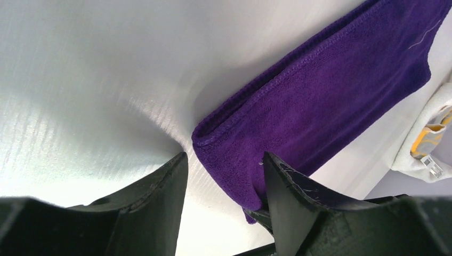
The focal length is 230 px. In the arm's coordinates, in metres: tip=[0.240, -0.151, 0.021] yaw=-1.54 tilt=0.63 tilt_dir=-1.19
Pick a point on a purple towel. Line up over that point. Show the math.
Purple towel: pixel (311, 103)
Going straight down, the gripper lands at: (222, 153)
Gap right in the image ≈ 0.087 m
Gap up in the image ≈ 0.007 m
Image right, in the arm's axes = (cos(yaw), sin(yaw)) = (cos(-1.54), sin(-1.54)) = (0.031, -1.000)
Image up, in the arm's axes = (-sin(yaw), cos(yaw)) = (1.000, 0.031)
Move = gap right * image right + gap up * image up = 0.087 * (0.031, -1.000) + 0.007 * (1.000, 0.031) = (0.010, -0.087) m
Goal = tip + move = (0.240, -0.151) + (0.010, -0.087) = (0.250, -0.238) m
Length of the move = sqrt(0.010^2 + (-0.087)^2) = 0.088 m
Lined up before the move (within 0.02 m)? 0.088 >= 0.02, so no
